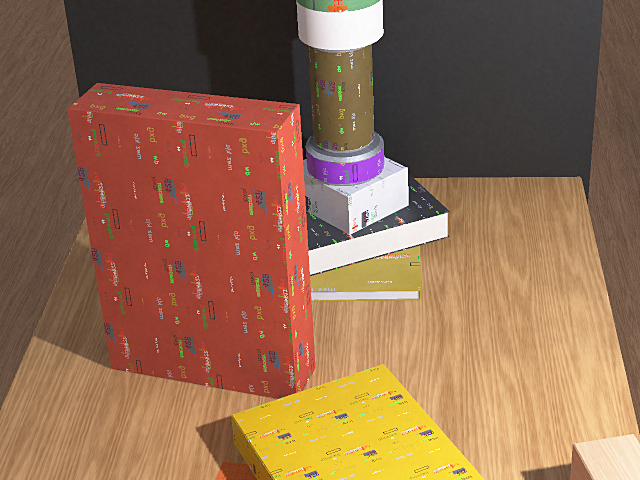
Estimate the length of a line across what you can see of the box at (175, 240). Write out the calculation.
Actual size ≈ 20.3 cm
Edges: (91, 246), (306, 233)
Apparent size = √((306 - 91)² + (246 - 233)²) = 215 px
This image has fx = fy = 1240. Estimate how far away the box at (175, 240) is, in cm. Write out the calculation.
Depth = focal length × actual size / apparent size = 1240 × 20.3 / 215 = 117.1 cm
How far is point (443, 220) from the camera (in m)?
1.38
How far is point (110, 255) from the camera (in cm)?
115.8
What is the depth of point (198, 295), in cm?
114.8
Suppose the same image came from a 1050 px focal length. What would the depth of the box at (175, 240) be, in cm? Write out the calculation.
Depth = focal length × actual size / apparent size = 1050 × 20.3 / 215 = 99.1 cm
